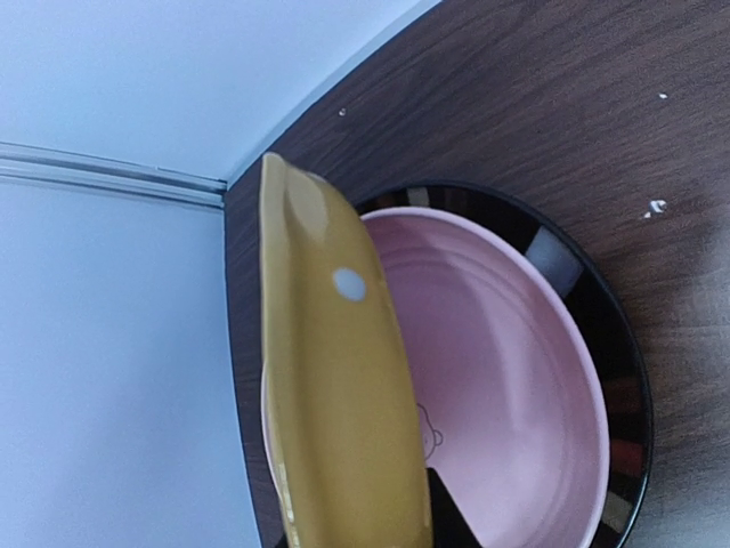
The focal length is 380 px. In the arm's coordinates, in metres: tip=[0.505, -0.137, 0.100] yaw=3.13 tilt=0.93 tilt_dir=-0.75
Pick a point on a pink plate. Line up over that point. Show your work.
Pink plate: at (508, 387)
Spot straight below the gripper: (507, 432)
Error right in the image ≈ 0.001 m
Error up in the image ≈ 0.019 m
Image right, in the arm's axes = (cos(yaw), sin(yaw)) = (cos(3.13), sin(3.13)) = (-1.000, 0.012)
Image up, in the arm's axes = (-sin(yaw), cos(yaw)) = (-0.012, -1.000)
Move = error right × image right + error up × image up = 0.001 × (-1.000, 0.012) + 0.019 × (-0.012, -1.000) = (-0.001, -0.019) m
Target = tip + move = (0.505, -0.137) + (-0.001, -0.019) = (0.504, -0.156) m
Length of the move = √((-0.001)² + (-0.019)²) = 0.019 m
Lined up before the move (within 0.02 m)? 0.019 < 0.02, so yes
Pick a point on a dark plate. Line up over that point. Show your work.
Dark plate: at (533, 234)
Spot straight below the gripper: (507, 432)
Error right in the image ≈ 0.021 m
Error up in the image ≈ 0.076 m
Image right, in the arm's axes = (cos(yaw), sin(yaw)) = (cos(3.13), sin(3.13)) = (-1.000, 0.012)
Image up, in the arm's axes = (-sin(yaw), cos(yaw)) = (-0.012, -1.000)
Move = error right × image right + error up × image up = 0.021 × (-1.000, 0.012) + 0.076 × (-0.012, -1.000) = (-0.022, -0.076) m
Target = tip + move = (0.505, -0.137) + (-0.022, -0.076) = (0.483, -0.213) m
Length of the move = √((-0.022)² + (-0.076)²) = 0.079 m
Lined up before the move (within 0.02 m)? 0.079 ≥ 0.02, so no
